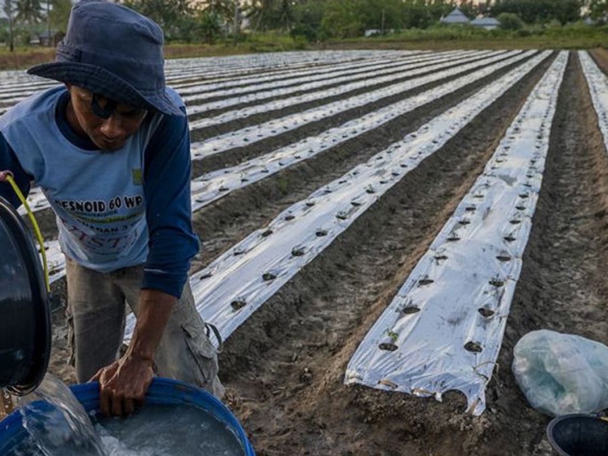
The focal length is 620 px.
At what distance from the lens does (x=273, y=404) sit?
8.80ft

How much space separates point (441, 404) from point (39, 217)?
10.9 feet

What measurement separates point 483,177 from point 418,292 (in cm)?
270

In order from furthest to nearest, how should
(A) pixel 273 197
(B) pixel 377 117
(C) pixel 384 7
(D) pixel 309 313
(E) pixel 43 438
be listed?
(C) pixel 384 7
(B) pixel 377 117
(A) pixel 273 197
(D) pixel 309 313
(E) pixel 43 438

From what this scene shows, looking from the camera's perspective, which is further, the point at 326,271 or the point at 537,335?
the point at 326,271

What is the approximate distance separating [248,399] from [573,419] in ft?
4.23

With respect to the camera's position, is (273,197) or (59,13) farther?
(59,13)

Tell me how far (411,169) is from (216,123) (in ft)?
9.80

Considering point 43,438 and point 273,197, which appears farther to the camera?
point 273,197

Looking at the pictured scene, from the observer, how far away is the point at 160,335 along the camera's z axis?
5.15ft

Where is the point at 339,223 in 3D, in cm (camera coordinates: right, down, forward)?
(26, -3, 455)

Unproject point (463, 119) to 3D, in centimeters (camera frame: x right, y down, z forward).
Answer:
(230, -157, 916)

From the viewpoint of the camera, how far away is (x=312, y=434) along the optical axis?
2.50 meters

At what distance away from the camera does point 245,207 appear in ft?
16.8

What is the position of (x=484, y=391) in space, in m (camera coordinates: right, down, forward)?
(0.73, 0.67, 2.59)

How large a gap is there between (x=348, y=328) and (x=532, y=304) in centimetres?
109

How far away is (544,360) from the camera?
8.86ft

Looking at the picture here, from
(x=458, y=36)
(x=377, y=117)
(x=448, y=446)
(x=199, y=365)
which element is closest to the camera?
(x=199, y=365)

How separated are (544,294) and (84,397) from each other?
302 centimetres

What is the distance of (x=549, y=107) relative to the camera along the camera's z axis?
10157 mm

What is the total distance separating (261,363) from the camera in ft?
9.87

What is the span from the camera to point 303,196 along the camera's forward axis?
18.2 feet

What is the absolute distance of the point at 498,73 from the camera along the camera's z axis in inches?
671
